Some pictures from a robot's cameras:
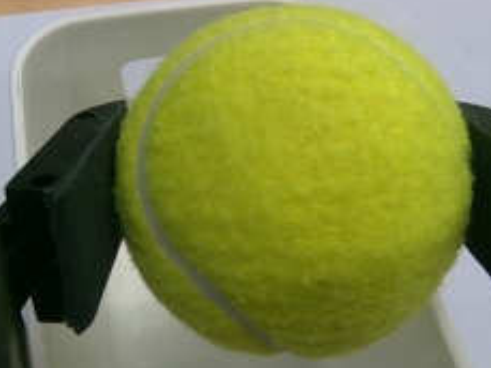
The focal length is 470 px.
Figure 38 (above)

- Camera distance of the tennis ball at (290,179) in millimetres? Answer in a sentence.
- The tennis ball at (290,179) is at a depth of 76 millimetres.
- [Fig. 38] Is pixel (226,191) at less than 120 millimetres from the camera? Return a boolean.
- True
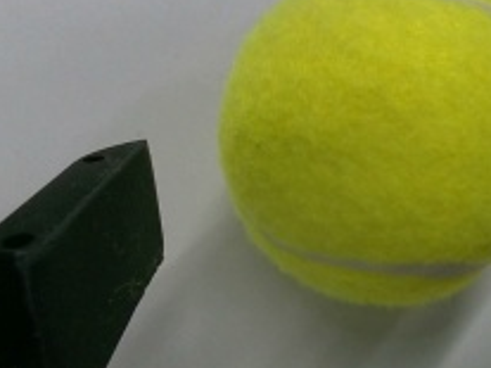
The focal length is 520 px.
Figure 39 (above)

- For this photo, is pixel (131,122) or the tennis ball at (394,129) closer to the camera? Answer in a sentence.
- When pixel (131,122) and the tennis ball at (394,129) are compared by distance to the camera, the closer is the tennis ball at (394,129).
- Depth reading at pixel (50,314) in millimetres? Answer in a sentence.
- Pixel (50,314) lies at roughly 71 millimetres from the camera.
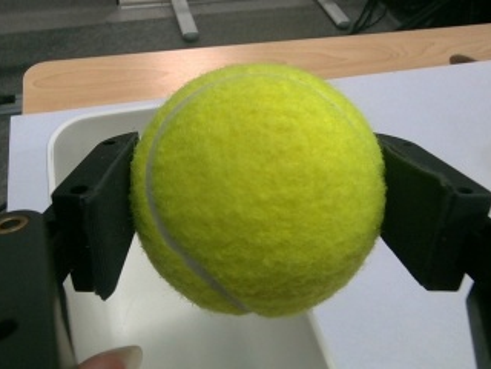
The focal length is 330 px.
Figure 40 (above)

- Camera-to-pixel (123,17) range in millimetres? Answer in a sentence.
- Measured from the camera, pixel (123,17) is 1523 millimetres away.
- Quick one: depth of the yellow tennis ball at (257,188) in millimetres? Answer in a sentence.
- The estimated depth of the yellow tennis ball at (257,188) from the camera is 76 millimetres.
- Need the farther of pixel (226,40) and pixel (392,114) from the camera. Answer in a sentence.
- Depth comparison of pixel (226,40) and pixel (392,114): the farther is pixel (226,40).
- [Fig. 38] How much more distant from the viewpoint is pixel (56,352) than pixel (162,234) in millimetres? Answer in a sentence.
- Along the depth axis, pixel (56,352) lies beyond pixel (162,234) by 43 millimetres.
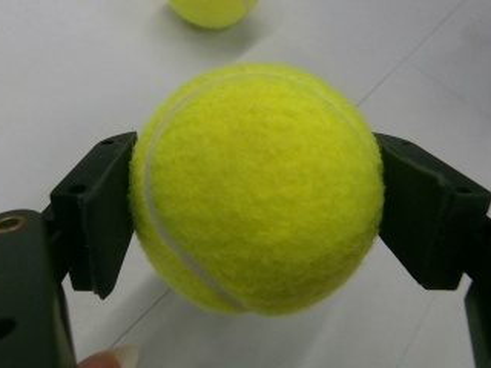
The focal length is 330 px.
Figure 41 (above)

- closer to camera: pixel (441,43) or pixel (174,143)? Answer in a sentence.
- Of pixel (441,43) and pixel (174,143), the shallower in depth is pixel (174,143).
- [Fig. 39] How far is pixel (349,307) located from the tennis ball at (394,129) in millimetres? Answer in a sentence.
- Measured in 3D, the distance from pixel (349,307) to the tennis ball at (394,129) is 60 millimetres.
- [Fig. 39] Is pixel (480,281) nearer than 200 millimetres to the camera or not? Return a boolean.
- True
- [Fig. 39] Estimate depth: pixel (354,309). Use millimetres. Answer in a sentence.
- Along the camera's viewing axis, pixel (354,309) is 119 millimetres out.
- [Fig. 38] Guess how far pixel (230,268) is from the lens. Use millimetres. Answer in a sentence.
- Along the camera's viewing axis, pixel (230,268) is 80 millimetres out.
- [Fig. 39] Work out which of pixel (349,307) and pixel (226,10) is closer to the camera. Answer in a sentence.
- Of pixel (349,307) and pixel (226,10), the lower depth value goes to pixel (349,307).
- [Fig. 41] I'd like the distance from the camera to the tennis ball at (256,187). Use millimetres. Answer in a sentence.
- Looking through the camera, the tennis ball at (256,187) is about 76 millimetres away.
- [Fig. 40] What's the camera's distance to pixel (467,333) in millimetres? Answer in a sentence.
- The distance between the camera and pixel (467,333) comes out to 241 millimetres.
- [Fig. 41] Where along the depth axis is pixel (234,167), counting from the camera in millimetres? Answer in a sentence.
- Pixel (234,167) sits 77 millimetres from the camera.
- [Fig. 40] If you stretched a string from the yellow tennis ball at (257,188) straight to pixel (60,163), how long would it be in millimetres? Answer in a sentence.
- The vector from the yellow tennis ball at (257,188) to pixel (60,163) has a length of 133 millimetres.
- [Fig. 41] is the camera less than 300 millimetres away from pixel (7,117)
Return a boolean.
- True
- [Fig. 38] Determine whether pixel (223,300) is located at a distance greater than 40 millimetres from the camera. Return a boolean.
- True
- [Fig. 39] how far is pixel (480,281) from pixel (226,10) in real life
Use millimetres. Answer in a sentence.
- Going straight from pixel (226,10) to pixel (480,281) covers 109 millimetres.
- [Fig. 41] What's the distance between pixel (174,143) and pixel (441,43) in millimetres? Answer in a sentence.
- A straight line from pixel (174,143) to pixel (441,43) would be 274 millimetres long.
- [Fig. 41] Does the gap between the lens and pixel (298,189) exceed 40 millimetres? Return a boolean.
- True
